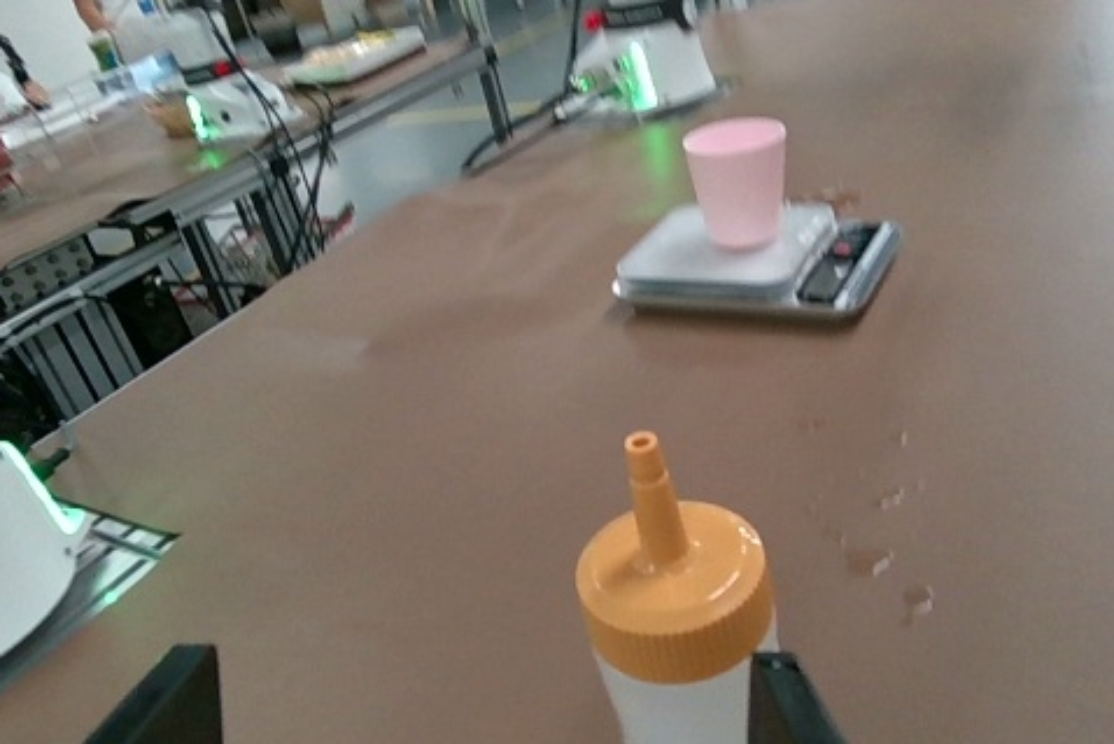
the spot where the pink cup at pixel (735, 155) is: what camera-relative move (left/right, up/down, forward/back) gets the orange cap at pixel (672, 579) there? right by 0.102 m; up by 0.197 m; forward by 0.418 m
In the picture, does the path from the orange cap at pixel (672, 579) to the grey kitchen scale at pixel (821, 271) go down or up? up
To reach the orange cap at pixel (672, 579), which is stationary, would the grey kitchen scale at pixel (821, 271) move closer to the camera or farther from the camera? closer
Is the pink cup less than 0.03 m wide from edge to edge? no
